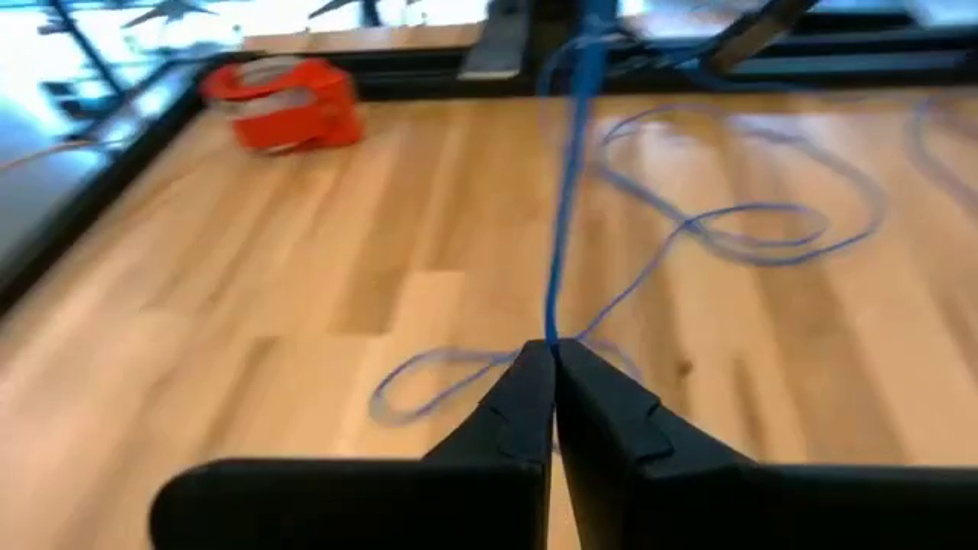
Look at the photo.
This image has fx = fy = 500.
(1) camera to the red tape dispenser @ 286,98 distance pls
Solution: Around 40.6 centimetres
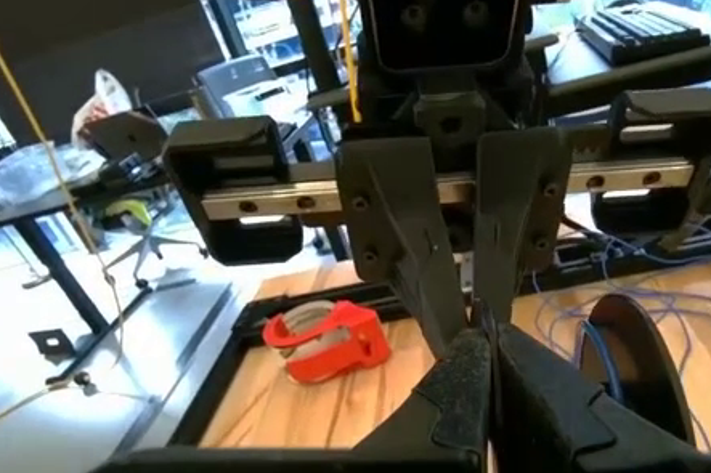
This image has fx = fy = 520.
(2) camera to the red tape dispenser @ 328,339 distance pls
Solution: Around 53.4 centimetres
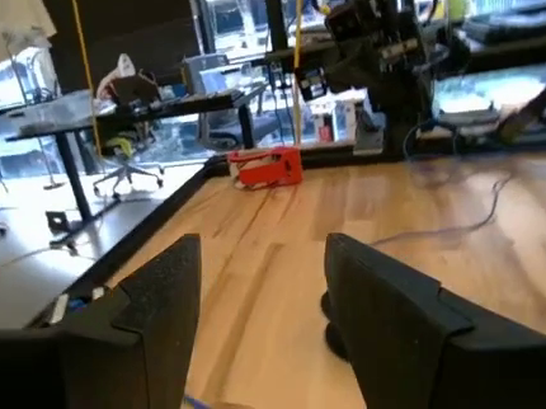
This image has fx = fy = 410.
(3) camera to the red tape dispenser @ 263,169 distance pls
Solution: Around 69.7 centimetres
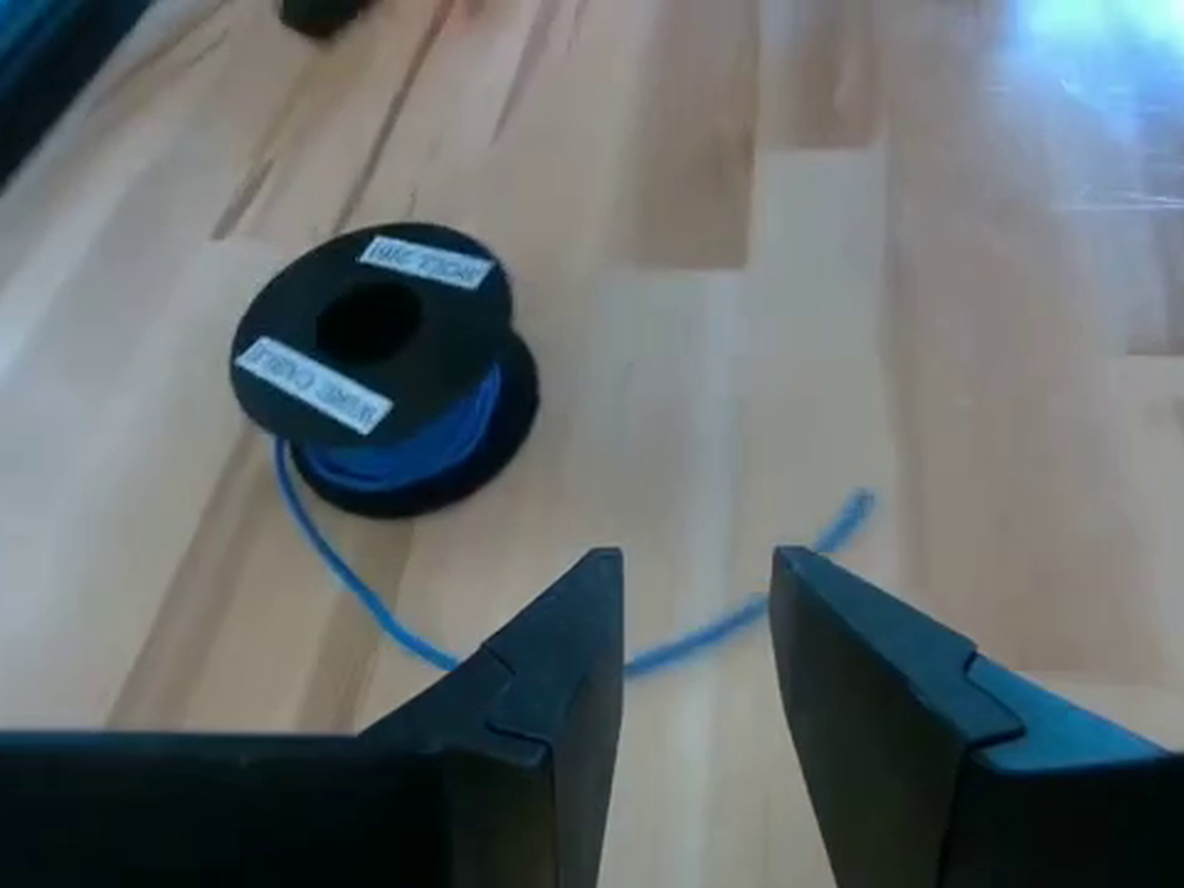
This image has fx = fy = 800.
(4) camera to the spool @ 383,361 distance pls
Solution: Around 18.1 centimetres
